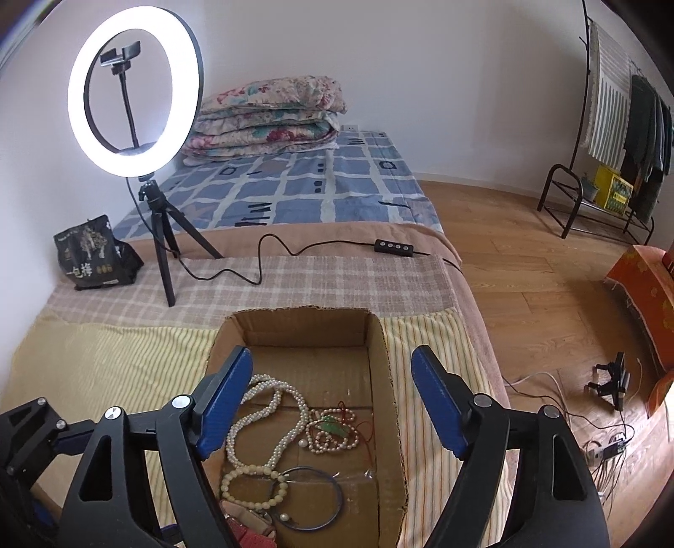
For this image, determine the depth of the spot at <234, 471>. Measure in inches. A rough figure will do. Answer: 7 inches, roughly.
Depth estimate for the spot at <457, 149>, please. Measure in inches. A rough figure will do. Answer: The depth is 51 inches.
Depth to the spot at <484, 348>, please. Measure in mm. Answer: Close to 306 millimetres.
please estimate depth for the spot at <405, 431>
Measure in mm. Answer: It's roughly 225 millimetres from the lens.
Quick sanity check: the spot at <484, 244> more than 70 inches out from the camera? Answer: no
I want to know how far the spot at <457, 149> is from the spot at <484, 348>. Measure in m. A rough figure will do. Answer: About 1.44 metres, straight-line.
